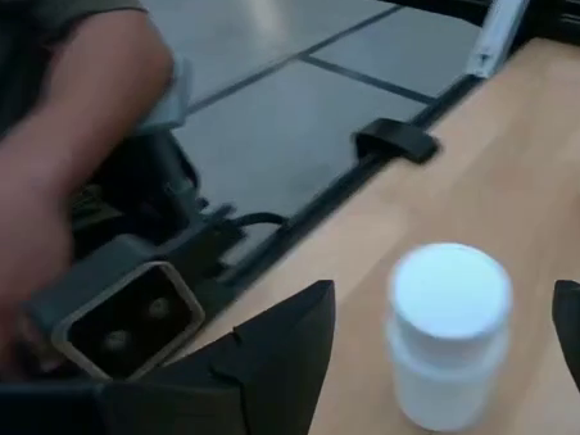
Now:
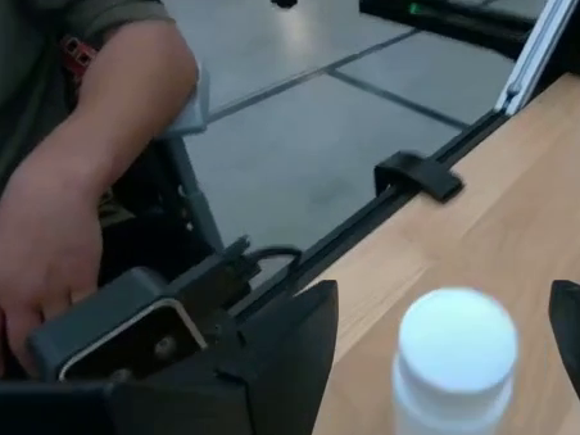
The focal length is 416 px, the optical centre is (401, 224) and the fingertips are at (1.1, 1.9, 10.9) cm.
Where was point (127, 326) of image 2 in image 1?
[120, 288]
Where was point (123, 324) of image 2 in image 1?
[115, 285]
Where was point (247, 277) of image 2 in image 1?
[235, 243]
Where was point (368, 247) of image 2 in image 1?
[352, 210]
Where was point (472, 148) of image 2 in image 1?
[449, 111]
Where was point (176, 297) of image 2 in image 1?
[166, 258]
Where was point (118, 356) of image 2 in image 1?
[114, 318]
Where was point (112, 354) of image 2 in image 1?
[107, 318]
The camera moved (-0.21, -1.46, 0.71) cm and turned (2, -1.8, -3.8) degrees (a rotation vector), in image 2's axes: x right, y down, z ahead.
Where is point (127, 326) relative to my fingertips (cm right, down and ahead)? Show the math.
In image 1: (120, 288)
Lens distortion: small
Corrected for the turn = (120, 288) rotated by (-2, 1.8, 3.8) degrees = (133, 283)
Shift in y = 283 - 326 = -43 px
Pixels from centre = 283 - 224 = 59 px
Depth = (focal length * move down - pixels from centre * move ahead) / shift = (416 * (-1.46) - 59 * 0.71) / (-43) = (-607.36 - 41.89) / (-43) = -649.25 / (-43) = 15.1 cm
Right of the camera: about -10.1 cm
Down from the camera: about 3.7 cm
From the fingertips = (right, down, depth) - fingertips = (-10.1, 3.7, 15.1) - (1.1, 1.9, 10.9) = (-11.2, 1.8, 4.2) cm
Would the fingertips close on that exact spot? no
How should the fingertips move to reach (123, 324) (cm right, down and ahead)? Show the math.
In image 1: (115, 285)
Lens distortion: small
Corrected for the turn = (115, 285) rotated by (-2, 1.8, 3.8) degrees = (129, 280)
Shift in y = 280 - 324 = -44 px
Pixels from centre = 280 - 224 = 56 px
Depth = (focal length * move down - pixels from centre * move ahead) / shift = (416 * (-1.46) - 56 * 0.71) / (-44) = (-607.36 - 39.76) / (-44) = -647.12 / (-44) = 14.7 cm
Right of the camera = (x - centre x) * depth / focal length = (123 - 401) * 14.7 / 416 = -9.8 cm
Down from the camera = (y - centre y) * depth / focal length = (324 - 224) * 14.7 / 416 = 3.5 cm
From the fingertips = (right, down, depth) - fingertips = (-9.8, 3.5, 14.7) - (1.1, 1.9, 10.9) = (-10.9, 1.6, 3.8) cm
Would the fingertips close on that exact spot? no
